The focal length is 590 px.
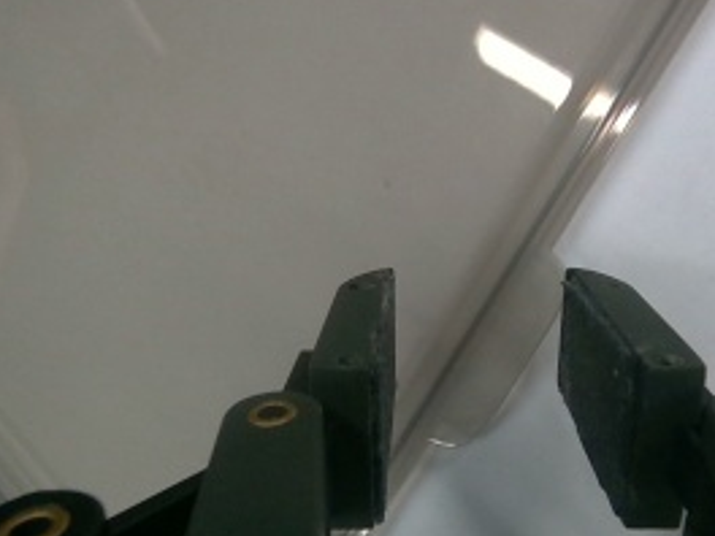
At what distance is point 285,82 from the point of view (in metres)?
0.15

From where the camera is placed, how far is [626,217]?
0.11 metres

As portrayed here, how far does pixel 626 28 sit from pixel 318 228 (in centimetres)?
7.7

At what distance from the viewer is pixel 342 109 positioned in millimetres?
140

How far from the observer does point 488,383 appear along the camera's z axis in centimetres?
11.4

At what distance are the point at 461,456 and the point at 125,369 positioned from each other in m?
0.09

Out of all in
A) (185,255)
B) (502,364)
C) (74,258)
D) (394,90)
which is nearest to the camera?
(502,364)

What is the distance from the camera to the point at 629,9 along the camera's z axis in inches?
4.31

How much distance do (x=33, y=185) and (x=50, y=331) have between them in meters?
0.05

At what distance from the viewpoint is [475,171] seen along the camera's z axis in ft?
0.40

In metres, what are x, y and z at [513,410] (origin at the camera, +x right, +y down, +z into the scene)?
(0.031, 0.028, 0.112)

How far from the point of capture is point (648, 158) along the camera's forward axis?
0.10 meters

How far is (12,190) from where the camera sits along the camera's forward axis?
0.642ft

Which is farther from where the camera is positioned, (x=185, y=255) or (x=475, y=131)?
(x=185, y=255)

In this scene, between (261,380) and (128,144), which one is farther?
(128,144)

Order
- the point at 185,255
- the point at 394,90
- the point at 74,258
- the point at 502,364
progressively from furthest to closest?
the point at 74,258, the point at 185,255, the point at 394,90, the point at 502,364

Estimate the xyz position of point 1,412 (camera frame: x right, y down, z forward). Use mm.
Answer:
(-103, 43, 184)

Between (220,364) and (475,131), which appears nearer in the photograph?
(475,131)

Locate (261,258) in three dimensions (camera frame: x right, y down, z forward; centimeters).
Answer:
(-2.3, -0.2, 14.6)

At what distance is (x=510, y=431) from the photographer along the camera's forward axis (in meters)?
0.11

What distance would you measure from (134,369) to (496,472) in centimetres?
9.9

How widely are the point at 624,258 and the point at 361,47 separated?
7.7 centimetres
